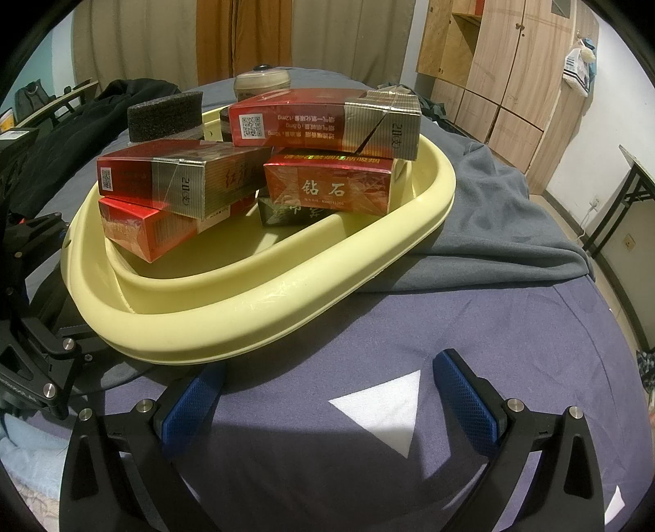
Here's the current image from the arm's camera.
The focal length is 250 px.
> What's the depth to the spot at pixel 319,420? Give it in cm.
8.8 centimeters
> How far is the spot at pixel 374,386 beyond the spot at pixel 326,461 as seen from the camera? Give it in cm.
2.1 centimeters
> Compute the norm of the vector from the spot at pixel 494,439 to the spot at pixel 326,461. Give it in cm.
6.1 centimeters
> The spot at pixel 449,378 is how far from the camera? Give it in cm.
8.8 centimeters
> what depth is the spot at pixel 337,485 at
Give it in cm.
7.0 centimeters
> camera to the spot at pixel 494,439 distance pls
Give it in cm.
5.1 centimeters
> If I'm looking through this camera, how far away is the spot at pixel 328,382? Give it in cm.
9.9 centimeters
